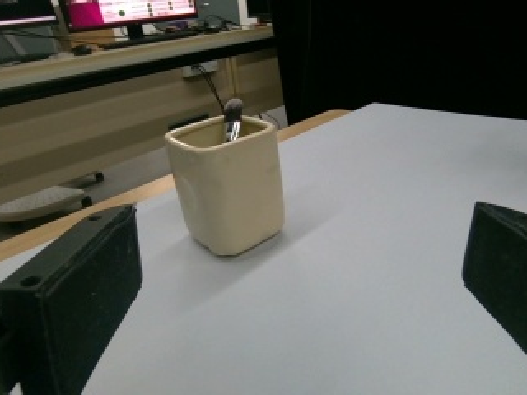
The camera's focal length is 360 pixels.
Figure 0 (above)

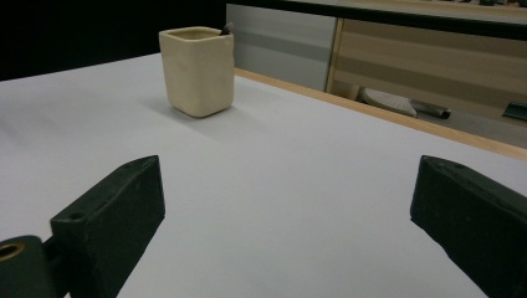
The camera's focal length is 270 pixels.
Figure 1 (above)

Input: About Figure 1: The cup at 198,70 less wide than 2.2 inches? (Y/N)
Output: N
